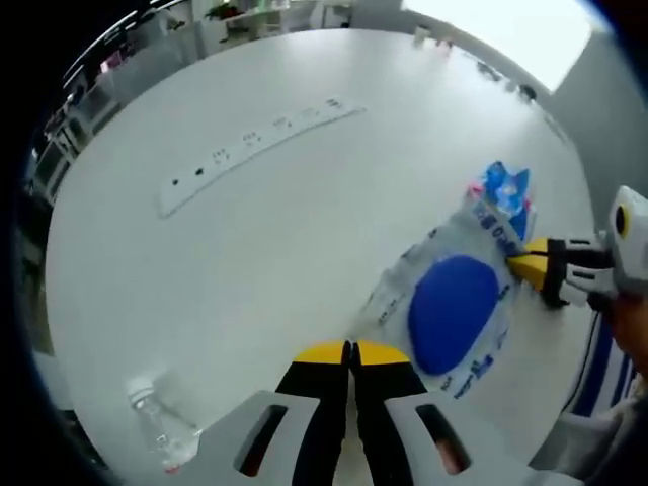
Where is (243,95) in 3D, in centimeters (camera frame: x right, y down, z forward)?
(-16.2, -24.8, 25.2)

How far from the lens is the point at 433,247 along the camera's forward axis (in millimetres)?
160

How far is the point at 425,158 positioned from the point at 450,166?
0.118ft

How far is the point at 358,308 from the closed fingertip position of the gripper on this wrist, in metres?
0.042

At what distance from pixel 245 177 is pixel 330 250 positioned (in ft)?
0.383

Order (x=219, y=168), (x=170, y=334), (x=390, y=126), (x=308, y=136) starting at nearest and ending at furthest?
(x=170, y=334)
(x=219, y=168)
(x=308, y=136)
(x=390, y=126)

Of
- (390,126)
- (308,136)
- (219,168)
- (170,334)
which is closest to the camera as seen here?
(170,334)

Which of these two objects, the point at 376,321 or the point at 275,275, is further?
the point at 275,275

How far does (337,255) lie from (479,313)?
0.130 meters

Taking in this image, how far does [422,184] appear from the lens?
218 millimetres

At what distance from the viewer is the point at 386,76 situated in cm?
32.4

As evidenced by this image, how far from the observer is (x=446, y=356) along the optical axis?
13.3cm

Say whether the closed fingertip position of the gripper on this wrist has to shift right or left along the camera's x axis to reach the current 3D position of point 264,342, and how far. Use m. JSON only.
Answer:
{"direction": "left", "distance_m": 0.058}

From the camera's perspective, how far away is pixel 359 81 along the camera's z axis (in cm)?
29.8

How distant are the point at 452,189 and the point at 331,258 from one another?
0.540 ft

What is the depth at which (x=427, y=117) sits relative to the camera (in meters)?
0.277

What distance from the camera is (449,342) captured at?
13.6 centimetres

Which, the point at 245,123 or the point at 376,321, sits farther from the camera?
the point at 245,123

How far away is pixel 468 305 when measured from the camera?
14.7 cm

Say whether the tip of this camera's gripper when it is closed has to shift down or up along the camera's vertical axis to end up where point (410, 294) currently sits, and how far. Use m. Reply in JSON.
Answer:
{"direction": "up", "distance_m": 0.019}

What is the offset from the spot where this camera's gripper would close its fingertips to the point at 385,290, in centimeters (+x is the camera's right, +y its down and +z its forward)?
(3.0, -2.4, 1.6)

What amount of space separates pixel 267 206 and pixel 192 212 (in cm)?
8.2

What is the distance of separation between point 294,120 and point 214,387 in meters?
0.298

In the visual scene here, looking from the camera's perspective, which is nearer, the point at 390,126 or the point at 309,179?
the point at 309,179

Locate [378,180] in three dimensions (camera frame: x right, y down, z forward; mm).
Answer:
(35, -71, 211)

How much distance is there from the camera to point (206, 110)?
234 millimetres

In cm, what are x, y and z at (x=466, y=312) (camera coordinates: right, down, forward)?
(9.6, 4.9, 14.5)
